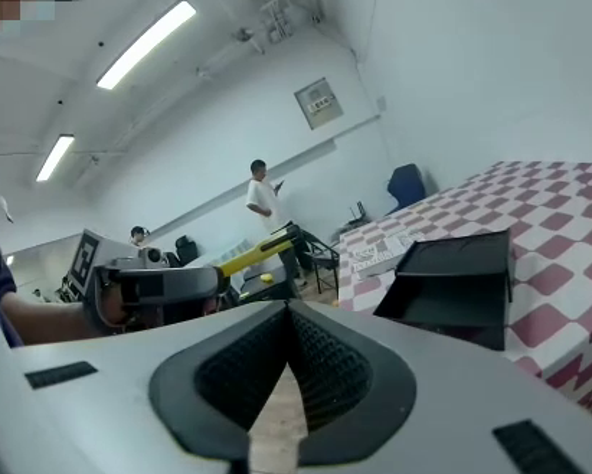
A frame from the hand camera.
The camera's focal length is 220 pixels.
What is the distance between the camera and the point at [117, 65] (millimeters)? Estimated at 1240 mm.
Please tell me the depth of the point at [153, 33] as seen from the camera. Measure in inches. About 44.6 in from the camera.
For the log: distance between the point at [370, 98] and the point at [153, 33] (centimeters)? I get 249.2 cm.
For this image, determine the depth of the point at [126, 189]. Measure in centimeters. It's roughly 335.4 cm from the lens.
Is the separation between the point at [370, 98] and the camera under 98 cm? nope
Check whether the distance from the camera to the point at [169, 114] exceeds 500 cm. nope
